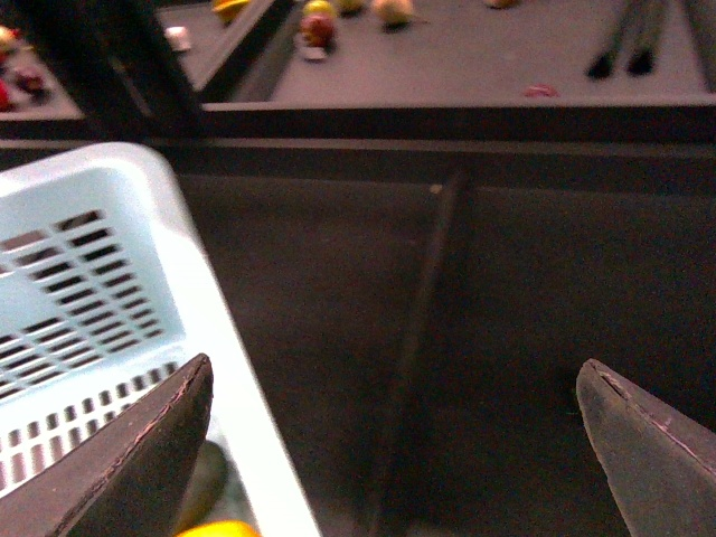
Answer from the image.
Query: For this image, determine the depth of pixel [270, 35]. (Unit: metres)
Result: Around 1.128 metres
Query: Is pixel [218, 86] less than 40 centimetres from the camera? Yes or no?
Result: No
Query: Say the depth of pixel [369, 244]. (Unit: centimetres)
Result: Around 67.5 centimetres
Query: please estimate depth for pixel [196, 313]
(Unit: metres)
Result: Around 0.212 metres
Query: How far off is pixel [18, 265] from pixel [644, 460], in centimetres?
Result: Around 32.0 centimetres
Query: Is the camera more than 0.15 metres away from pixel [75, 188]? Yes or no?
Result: Yes
